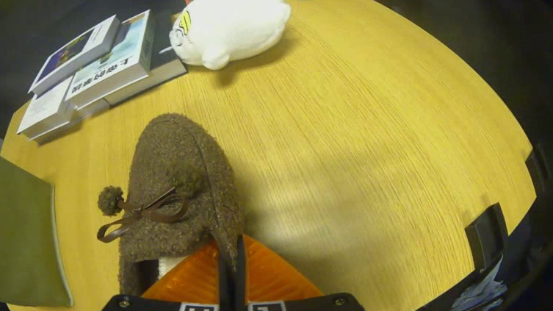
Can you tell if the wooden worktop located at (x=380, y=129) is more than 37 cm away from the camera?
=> No.
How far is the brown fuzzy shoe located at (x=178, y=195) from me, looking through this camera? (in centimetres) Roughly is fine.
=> 13 cm.
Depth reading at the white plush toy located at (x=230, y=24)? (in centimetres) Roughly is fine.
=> 28 cm.
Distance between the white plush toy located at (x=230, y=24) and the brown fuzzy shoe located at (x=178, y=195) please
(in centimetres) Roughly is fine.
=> 27 cm.
